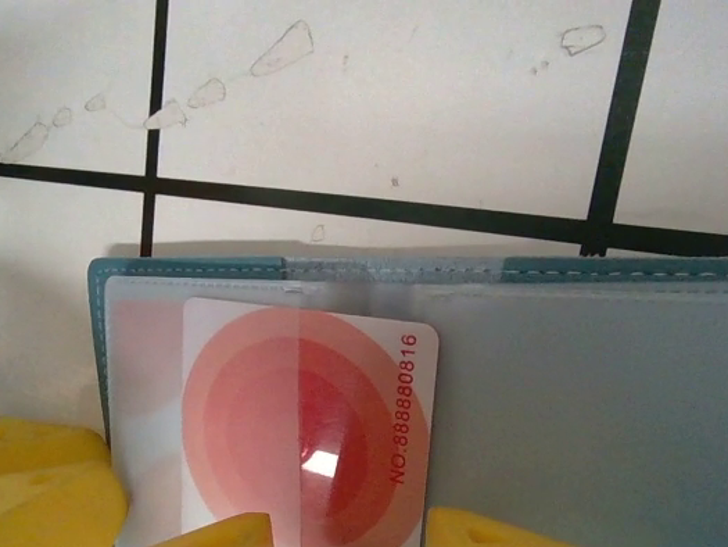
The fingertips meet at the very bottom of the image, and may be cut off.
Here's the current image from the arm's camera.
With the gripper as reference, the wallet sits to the right.
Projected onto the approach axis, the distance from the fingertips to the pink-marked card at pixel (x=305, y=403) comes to 0.02 meters.
